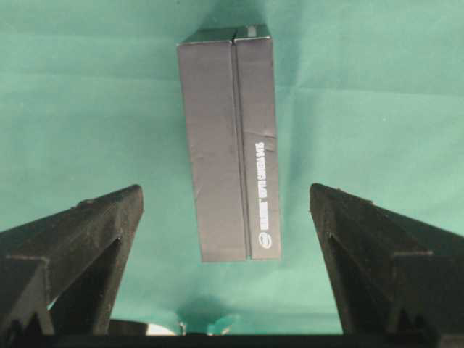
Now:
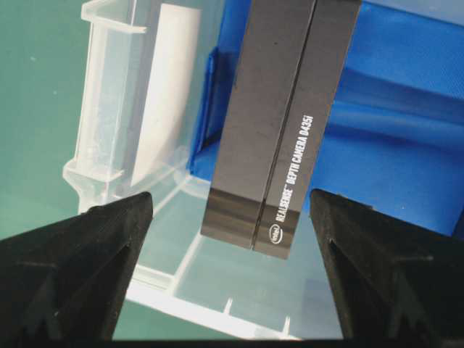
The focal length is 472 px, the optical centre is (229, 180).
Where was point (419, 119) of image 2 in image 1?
out of view
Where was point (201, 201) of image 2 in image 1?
out of view
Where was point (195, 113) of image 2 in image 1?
out of view
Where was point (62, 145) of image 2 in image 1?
out of view
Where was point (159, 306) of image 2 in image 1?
out of view
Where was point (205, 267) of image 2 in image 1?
out of view
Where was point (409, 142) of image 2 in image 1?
out of view
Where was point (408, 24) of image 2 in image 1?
out of view
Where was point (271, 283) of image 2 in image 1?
out of view
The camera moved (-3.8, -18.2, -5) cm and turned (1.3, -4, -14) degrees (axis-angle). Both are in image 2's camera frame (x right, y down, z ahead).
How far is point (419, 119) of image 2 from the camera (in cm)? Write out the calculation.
Same point in image 1: out of view, so can't triangulate
Estimated depth ≈ 31.6 cm
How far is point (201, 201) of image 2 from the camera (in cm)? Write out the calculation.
Same point in image 1: out of view, so can't triangulate
Estimated depth ≈ 34.3 cm
